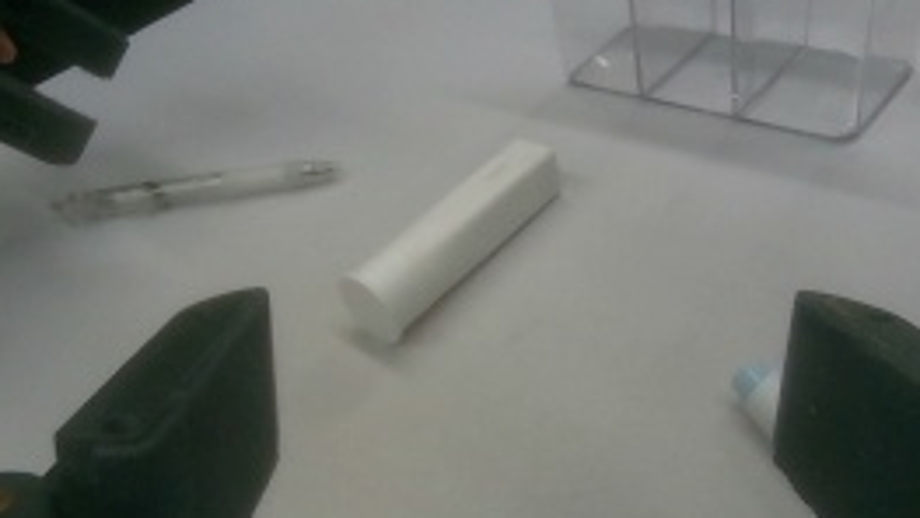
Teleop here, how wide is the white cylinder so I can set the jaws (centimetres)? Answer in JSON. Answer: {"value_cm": 2.4}
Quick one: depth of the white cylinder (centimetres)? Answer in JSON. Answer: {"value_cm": 24.7}
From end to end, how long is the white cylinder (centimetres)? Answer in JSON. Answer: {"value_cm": 9.1}
